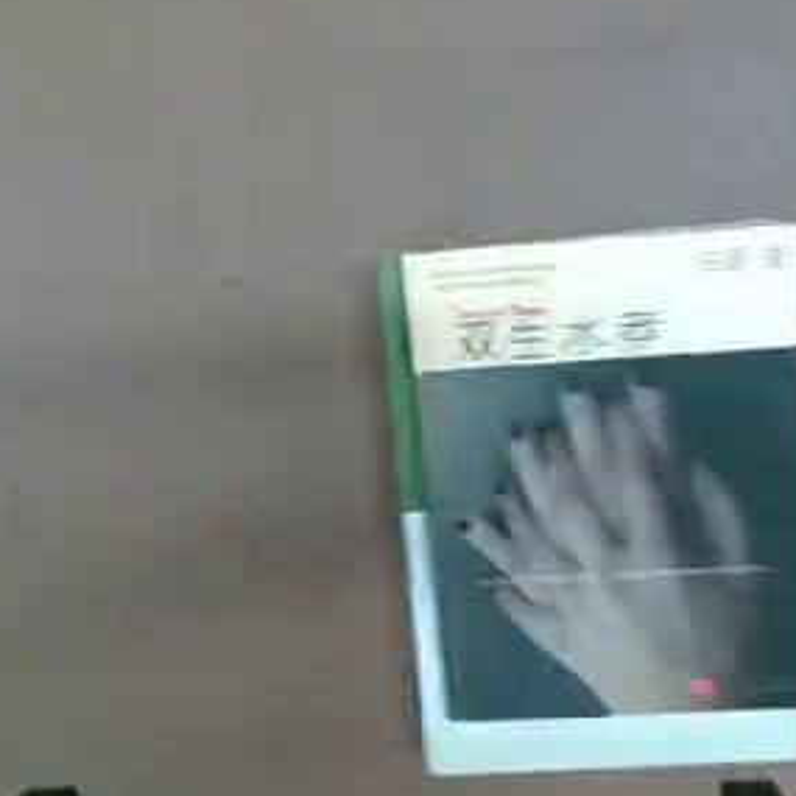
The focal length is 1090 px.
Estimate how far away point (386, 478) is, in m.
0.53
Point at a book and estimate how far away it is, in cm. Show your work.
Location: (599, 392)
Edge pixels: (591, 237), (617, 767)
Size in the image = √((617 − 591)² + (767 − 237)²) = 531 px
True size ≈ 24.3 cm
Depth = focal length × true size / size in the image = 1090 × 24.3 / 531 = 49.9 cm
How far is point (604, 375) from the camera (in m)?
0.46
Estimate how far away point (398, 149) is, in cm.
50.3
